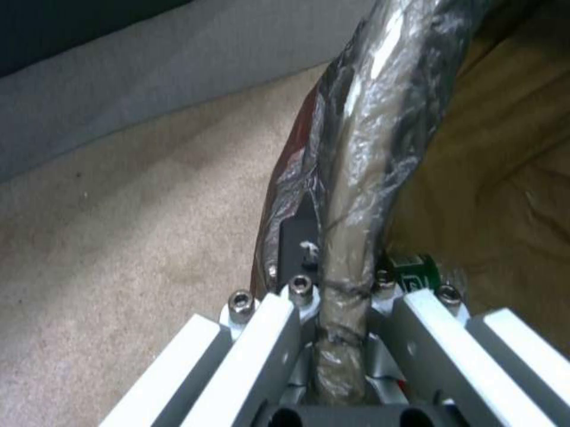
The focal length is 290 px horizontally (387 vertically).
If I'm looking through this camera, how far away is the spot at (x=91, y=328)?
Answer:
~35.7 cm
So which is further, the spot at (x=172, y=61) or the spot at (x=27, y=340)?
Answer:
the spot at (x=172, y=61)
distance camera the spot at (x=152, y=132)
Answer:
~52.2 cm
Range to the spot at (x=323, y=48)?
Answer:
~62.9 cm
Between the spot at (x=181, y=123) and the spot at (x=40, y=65), which is at greater depth?
Answer:
the spot at (x=181, y=123)
I want to know how far the spot at (x=91, y=328) is from the spot at (x=27, y=340).
Answer:
~7.4 cm
what is distance between the spot at (x=181, y=123) and the spot at (x=152, y=132)
Answer:
~5.3 cm
How far is the spot at (x=172, y=61) located from the spot at (x=323, y=48)?
Answer:
~32.3 cm
